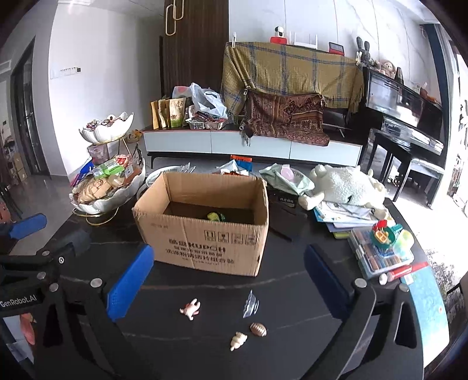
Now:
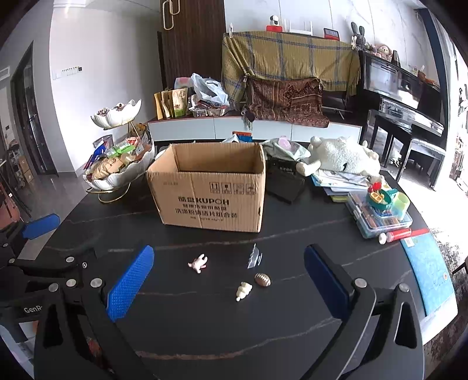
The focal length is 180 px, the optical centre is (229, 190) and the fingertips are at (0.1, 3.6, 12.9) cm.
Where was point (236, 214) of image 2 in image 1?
[232, 261]
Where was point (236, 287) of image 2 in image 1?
[230, 337]
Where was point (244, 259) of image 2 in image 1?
[240, 306]
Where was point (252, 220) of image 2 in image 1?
[250, 266]
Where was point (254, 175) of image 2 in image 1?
[257, 227]
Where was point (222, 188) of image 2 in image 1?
[218, 237]
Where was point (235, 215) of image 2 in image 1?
[232, 261]
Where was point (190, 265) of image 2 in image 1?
[182, 311]
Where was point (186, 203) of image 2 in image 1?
[178, 245]
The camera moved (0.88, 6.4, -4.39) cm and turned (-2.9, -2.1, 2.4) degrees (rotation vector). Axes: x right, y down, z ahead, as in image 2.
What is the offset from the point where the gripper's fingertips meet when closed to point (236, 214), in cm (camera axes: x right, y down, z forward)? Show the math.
Match in image 1: (232, 261)
Lens distortion: too large to triangulate
Estimated depth ≈ 36.1 cm
Right of the camera = (x - centre x) * depth / focal length = (236 - 229) * 36.1 / 180 = 1.4 cm
Down from the camera = (y - centre y) * depth / focal length = (214 - 190) * 36.1 / 180 = 4.8 cm
From the fingertips = (right, down, depth) - fingertips = (1.4, 4.8, 36.1) - (0.1, 3.6, 12.9) = (1.3, 1.2, 23.2) cm
Between the fingers? no
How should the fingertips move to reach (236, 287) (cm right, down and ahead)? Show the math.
Match in image 1: (230, 337)
Lens distortion: too large to triangulate
Estimated depth ≈ 29.2 cm
Right of the camera ≈ 1.3 cm
Down from the camera ≈ 17.6 cm
From the fingertips = (right, down, depth) - fingertips = (1.3, 17.6, 29.2) - (0.1, 3.6, 12.9) = (1.2, 14.0, 16.3) cm
Between the fingers? no
